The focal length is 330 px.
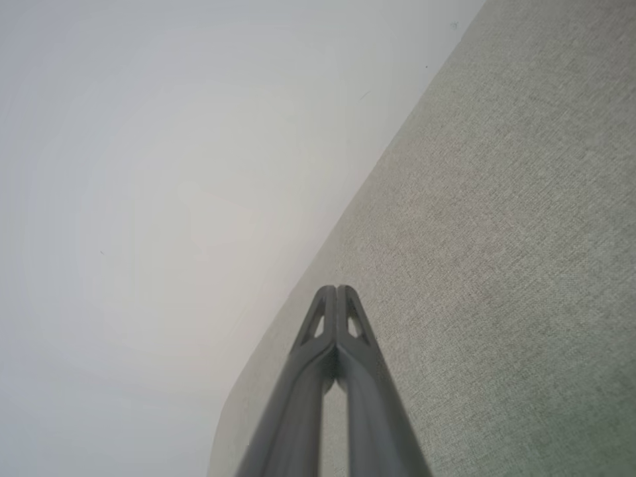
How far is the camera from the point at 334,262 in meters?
0.36

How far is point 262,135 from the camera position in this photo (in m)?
0.48

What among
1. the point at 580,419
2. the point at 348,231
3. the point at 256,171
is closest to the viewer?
the point at 580,419

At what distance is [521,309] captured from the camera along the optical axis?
14.6 centimetres

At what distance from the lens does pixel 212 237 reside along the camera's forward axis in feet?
1.84

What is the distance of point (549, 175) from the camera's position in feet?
0.51

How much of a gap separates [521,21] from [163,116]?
428 mm

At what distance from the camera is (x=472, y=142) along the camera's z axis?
0.22 meters

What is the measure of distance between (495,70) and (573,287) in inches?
6.88

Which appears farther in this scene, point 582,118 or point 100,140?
point 100,140

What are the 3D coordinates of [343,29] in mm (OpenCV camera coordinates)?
(34, -277, 425)

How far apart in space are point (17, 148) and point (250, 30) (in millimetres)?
352

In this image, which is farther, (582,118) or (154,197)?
(154,197)

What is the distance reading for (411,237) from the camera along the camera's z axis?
0.24 meters

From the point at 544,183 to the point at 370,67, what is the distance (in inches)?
14.38

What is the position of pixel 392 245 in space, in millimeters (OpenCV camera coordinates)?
(60, 6, 260)

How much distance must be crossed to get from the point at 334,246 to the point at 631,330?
0.29 m

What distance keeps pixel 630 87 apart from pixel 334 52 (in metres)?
0.38

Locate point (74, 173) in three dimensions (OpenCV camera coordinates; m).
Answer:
(-0.347, -0.093, 0.471)

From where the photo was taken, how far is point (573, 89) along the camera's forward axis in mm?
161

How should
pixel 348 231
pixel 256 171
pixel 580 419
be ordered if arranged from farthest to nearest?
1. pixel 256 171
2. pixel 348 231
3. pixel 580 419

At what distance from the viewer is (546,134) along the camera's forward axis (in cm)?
16.7

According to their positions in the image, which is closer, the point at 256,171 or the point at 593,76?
the point at 593,76
